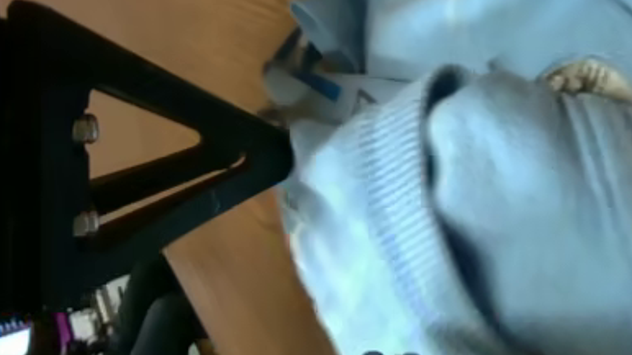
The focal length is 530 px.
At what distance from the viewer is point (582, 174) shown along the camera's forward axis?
107 millimetres

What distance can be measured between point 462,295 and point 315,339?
225 mm

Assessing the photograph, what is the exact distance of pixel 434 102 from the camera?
124 mm

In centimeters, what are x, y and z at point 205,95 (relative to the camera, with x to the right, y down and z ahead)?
(-2.9, -2.2, 14.7)

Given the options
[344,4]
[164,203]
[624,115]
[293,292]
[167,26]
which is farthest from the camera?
[167,26]

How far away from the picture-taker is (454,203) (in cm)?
12.0

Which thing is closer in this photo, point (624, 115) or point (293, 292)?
point (624, 115)

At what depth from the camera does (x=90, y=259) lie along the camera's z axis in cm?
12.9

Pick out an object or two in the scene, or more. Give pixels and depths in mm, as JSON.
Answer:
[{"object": "blue cloth", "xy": [609, 188], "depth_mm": 104}]

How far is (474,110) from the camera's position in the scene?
115 mm

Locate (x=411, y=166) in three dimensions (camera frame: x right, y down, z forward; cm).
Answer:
(2.3, -0.3, 12.4)

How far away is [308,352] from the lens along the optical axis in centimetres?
34.4

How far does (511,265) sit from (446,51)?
6.0 centimetres

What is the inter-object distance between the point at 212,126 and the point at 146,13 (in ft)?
1.551

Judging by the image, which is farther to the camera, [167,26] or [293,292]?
[167,26]

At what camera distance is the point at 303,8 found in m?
0.180

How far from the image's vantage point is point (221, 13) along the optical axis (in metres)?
0.370
